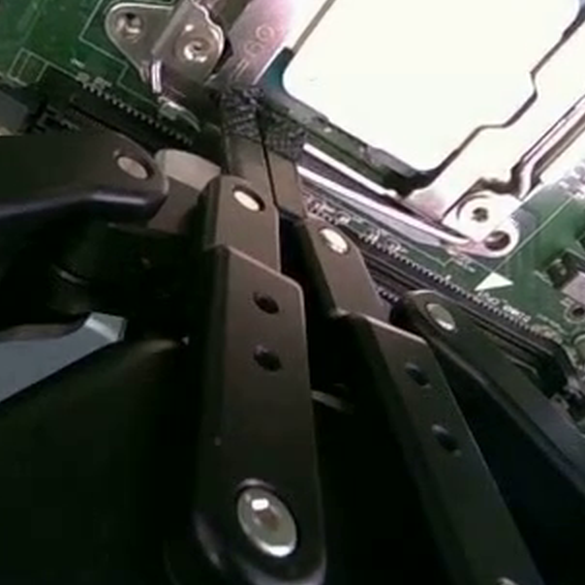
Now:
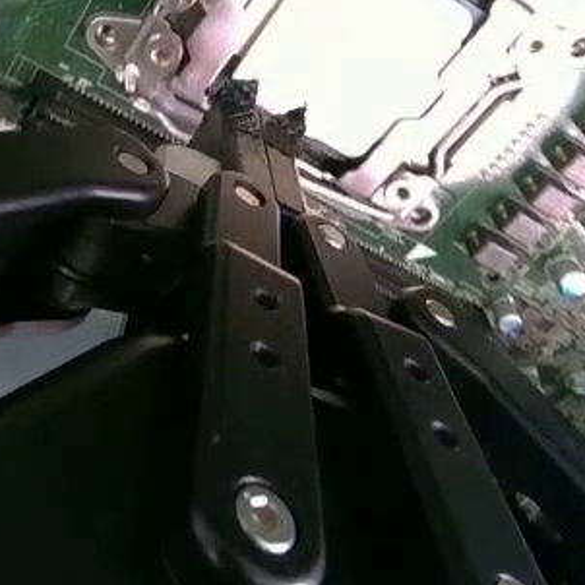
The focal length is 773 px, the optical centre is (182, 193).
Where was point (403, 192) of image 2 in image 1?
[481, 213]
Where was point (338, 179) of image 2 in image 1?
[403, 197]
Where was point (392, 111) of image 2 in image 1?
[472, 117]
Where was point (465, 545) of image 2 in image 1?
on the gripper
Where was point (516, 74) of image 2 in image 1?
out of view
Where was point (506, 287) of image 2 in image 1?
out of view
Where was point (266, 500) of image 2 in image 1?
on the gripper
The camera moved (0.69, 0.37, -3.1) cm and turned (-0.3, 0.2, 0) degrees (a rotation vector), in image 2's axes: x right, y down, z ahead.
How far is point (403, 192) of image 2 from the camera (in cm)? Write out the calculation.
In image 1: (481, 213)
Lens distortion: small
Corrected for the turn = (481, 213) rotated by (0.3, -0.2, 0) degrees = (478, 209)
Disparity in x = 478 - 403 = 75 px
Pixels from centre = 478 - 182 = 296 px
Depth = (focal length · move right - pixels from centre · move ahead) / disparity = (773 · 0.69 - 296 · (-3.1)) / 75 = (533.37 - (-917.6)) / 75 = 1450.97 / 75 = 19.3 cm
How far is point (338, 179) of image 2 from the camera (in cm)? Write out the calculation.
In image 1: (403, 197)
Lens distortion: small
Corrected for the turn = (403, 197) rotated by (0.3, -0.2, 0) degrees = (400, 193)
Disparity in x = 400 - 338 = 62 px
Pixels from centre = 400 - 182 = 218 px
Depth = (focal length · move right - pixels from centre · move ahead) / disparity = (773 · 0.69 - 218 · (-3.1)) / 62 = (533.37 - (-675.8)) / 62 = 1209.17 / 62 = 19.5 cm
